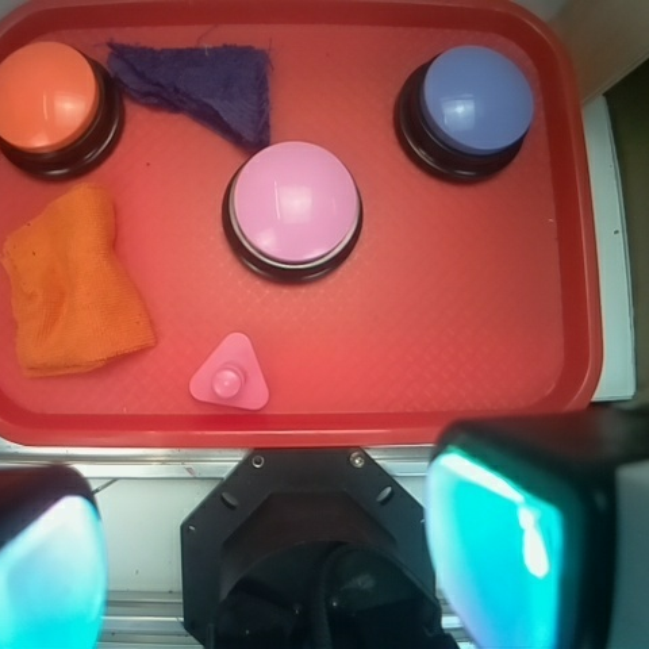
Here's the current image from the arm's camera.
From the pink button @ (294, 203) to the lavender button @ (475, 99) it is 129 mm.
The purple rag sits 275 mm from the camera.
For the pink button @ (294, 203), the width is 77 mm.
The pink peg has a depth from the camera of 268 mm.
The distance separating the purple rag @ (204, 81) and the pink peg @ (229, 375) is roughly 184 mm.
